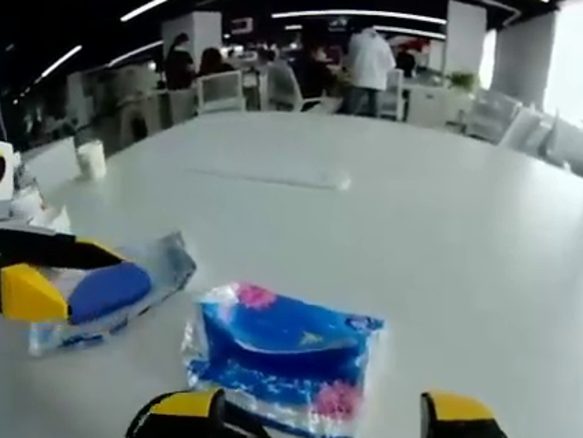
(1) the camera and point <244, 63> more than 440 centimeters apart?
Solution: no
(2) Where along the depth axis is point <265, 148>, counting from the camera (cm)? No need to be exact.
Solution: approx. 65 centimeters
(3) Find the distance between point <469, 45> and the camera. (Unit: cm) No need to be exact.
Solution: approx. 381 centimeters
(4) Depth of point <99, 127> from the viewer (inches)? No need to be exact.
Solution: approx. 156 inches
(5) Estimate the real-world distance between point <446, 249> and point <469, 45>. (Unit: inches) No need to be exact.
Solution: approx. 220 inches
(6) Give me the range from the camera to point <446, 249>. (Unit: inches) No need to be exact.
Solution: approx. 12 inches
